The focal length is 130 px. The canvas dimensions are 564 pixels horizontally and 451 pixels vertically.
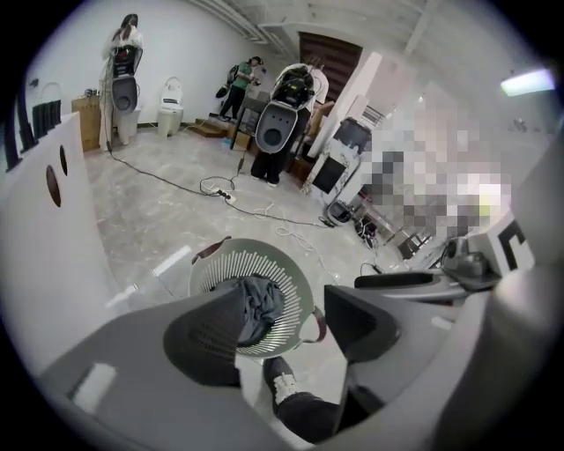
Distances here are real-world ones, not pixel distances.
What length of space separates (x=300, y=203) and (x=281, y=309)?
1215 millimetres

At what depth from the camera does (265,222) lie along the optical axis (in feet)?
3.25

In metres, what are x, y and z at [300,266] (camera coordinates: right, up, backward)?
(0.103, -0.275, -0.831)

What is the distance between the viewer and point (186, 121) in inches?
79.95

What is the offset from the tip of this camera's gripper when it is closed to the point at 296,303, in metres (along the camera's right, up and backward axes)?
(0.031, -0.215, -0.297)

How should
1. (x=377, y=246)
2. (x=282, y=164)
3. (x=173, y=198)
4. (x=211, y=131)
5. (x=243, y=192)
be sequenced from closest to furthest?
(x=173, y=198) → (x=243, y=192) → (x=282, y=164) → (x=377, y=246) → (x=211, y=131)

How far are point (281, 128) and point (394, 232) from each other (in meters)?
2.10

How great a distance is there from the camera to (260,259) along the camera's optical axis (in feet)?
1.59

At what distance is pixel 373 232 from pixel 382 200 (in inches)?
32.19

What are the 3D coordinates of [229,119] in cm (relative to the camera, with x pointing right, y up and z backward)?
(-145.7, 276.2, -280.9)

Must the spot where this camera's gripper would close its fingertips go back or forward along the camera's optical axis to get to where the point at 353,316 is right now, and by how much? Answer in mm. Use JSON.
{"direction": "back", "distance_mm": 37}

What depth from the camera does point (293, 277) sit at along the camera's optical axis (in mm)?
441

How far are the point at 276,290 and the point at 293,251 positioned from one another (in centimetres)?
46.0

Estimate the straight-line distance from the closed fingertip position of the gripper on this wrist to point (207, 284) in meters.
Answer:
0.38

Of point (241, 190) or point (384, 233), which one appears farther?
point (384, 233)

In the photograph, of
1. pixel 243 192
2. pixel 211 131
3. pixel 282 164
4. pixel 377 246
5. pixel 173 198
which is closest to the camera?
pixel 173 198

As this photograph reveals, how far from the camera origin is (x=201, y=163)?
48.30 inches

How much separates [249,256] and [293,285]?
0.19 m

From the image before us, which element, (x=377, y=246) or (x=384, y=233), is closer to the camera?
(x=377, y=246)

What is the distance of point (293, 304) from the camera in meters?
0.41

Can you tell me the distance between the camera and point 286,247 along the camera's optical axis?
0.90 m

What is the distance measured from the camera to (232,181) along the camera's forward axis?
3.988ft

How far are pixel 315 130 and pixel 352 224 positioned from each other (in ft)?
5.58

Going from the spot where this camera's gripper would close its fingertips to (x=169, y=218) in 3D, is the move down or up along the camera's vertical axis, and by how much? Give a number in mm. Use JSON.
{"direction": "up", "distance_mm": 84}

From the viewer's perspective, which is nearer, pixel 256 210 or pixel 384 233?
pixel 256 210

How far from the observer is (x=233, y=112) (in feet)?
8.88

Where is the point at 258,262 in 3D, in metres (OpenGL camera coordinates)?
(-0.102, -0.152, -0.499)
